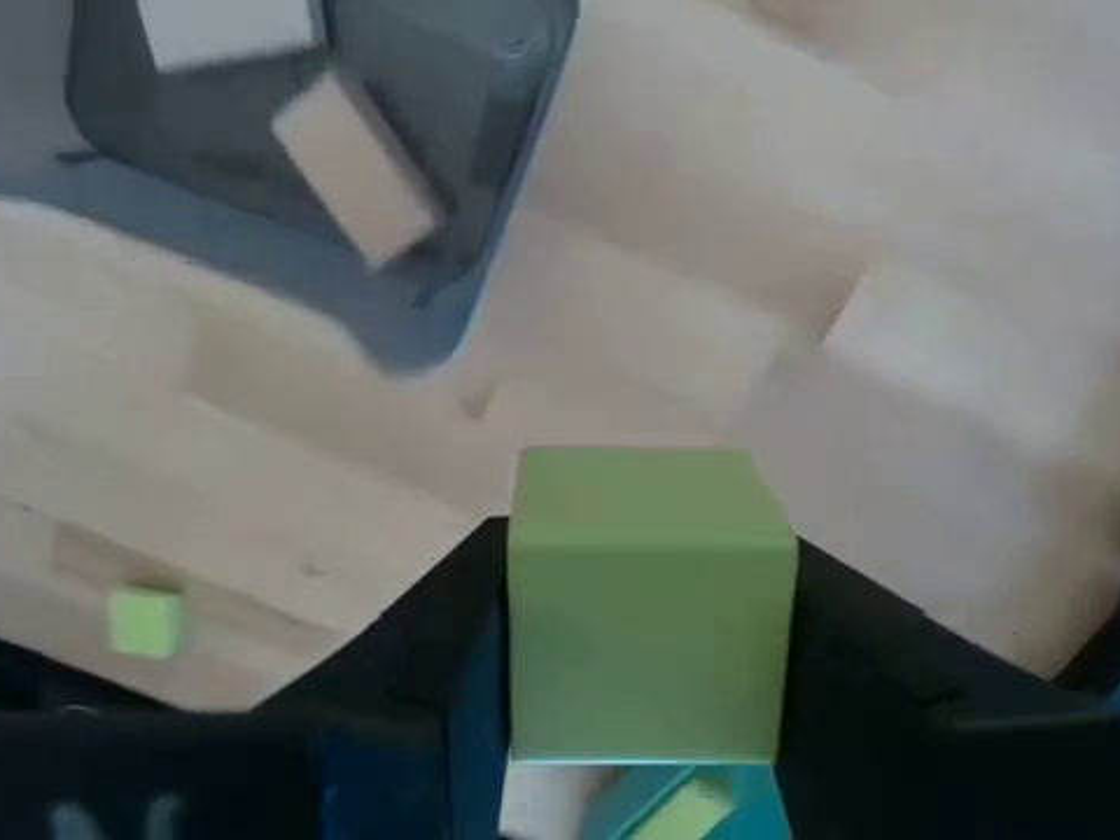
Always grabbing the leftmost remaining item in view, which of the yellow-green block at (148,610) or the green cube at (649,533) gets picked second?
The green cube.

If a spotlight sweeping sideways lit the pale tan block at (334,131) first and then the yellow-green block at (148,610), which way was it moving, right or left?
Left.

Does `assert z(the pale tan block at (334,131)) <= z(the green cube at (649,533))` pass, with z the distance along the camera's optical axis?
No.

If things can only be pushed rightward in the camera's view, which of the pale tan block at (334,131) or the green cube at (649,533) should be pushed to widen the gap between them?
The green cube.

